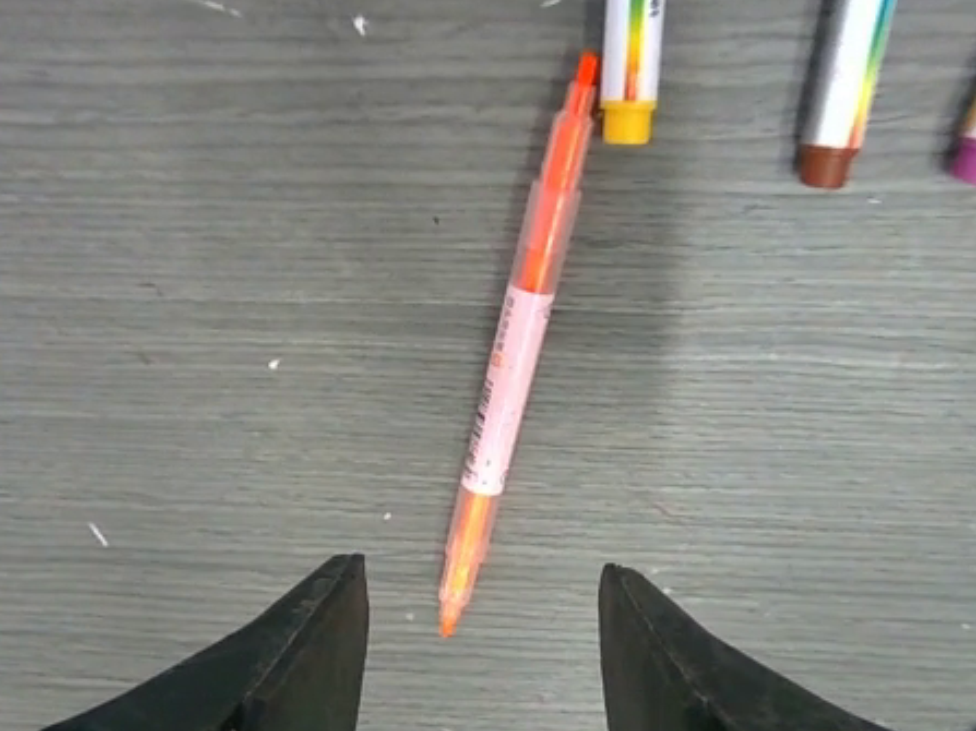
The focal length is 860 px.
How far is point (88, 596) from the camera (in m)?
0.228
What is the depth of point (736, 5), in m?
0.157
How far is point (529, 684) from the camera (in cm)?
23.2
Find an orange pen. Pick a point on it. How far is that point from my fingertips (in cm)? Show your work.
Where the fingertips would meet: at (479, 576), depth ≈ 14.9 cm
Orange pen: at (551, 208), depth ≈ 16.9 cm
Ahead = object depth − fingertip depth = 16.9 − 14.9 = 2.0 cm
Right of the fingertips ≈ 1.4 cm
Down from the fingertips ≈ -7.1 cm
Straight-line distance = √(ahead² + right² + down²) = √(2.0² + 1.4² + (-7.1)²) = 7.5 cm
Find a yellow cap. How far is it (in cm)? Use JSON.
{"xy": [625, 116], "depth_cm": 15.8}
